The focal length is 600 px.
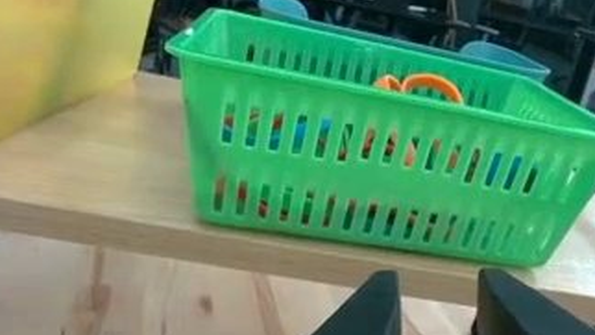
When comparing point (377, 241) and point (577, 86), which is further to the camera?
point (577, 86)

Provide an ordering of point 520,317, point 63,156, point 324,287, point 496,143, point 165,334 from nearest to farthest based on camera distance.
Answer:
point 520,317, point 496,143, point 63,156, point 165,334, point 324,287

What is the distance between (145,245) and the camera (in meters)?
0.207

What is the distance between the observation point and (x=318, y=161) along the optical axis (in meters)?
0.193

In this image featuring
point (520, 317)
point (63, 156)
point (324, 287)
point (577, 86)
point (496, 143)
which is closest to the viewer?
point (520, 317)

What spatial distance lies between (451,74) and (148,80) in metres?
0.189

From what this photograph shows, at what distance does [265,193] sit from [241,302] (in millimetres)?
240

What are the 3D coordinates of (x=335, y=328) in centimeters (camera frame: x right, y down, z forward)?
(0.5, 2.1, 8.0)

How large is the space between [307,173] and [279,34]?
0.107 m

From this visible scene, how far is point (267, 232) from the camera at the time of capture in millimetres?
209

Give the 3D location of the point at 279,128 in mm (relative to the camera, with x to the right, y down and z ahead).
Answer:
(-5, -12, 193)

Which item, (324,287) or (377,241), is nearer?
(377,241)

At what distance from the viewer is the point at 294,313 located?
42.2 centimetres

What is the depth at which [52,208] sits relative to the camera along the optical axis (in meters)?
0.206

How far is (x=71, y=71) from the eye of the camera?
0.295 meters

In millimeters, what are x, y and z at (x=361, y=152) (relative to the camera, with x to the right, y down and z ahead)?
(21, -5, 191)

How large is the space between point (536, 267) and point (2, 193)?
0.611ft

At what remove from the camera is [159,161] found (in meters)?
0.258

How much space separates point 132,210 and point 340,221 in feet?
0.230

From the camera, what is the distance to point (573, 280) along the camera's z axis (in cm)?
21.4

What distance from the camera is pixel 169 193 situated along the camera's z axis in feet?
0.752

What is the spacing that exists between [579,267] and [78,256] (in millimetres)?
346

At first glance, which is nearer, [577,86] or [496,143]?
[496,143]
